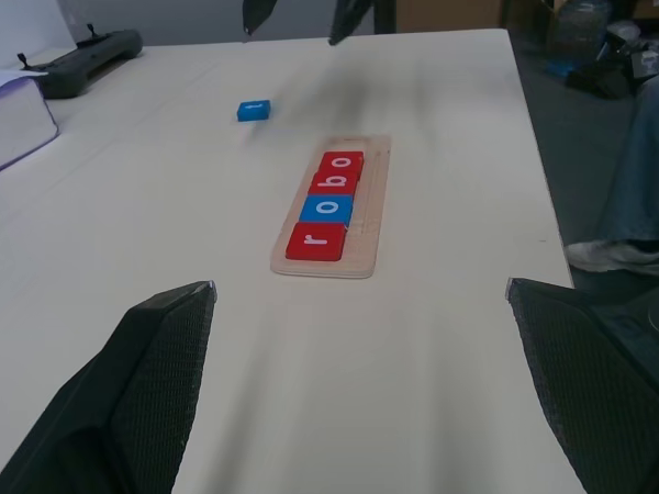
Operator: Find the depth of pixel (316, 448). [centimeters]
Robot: 17.2 centimeters
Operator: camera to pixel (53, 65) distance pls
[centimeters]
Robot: 57.3 centimeters
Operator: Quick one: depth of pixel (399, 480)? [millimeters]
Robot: 159 millimeters
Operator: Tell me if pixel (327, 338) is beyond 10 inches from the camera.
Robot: no
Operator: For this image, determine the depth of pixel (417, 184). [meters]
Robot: 0.320 meters
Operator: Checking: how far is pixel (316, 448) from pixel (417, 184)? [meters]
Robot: 0.208 meters
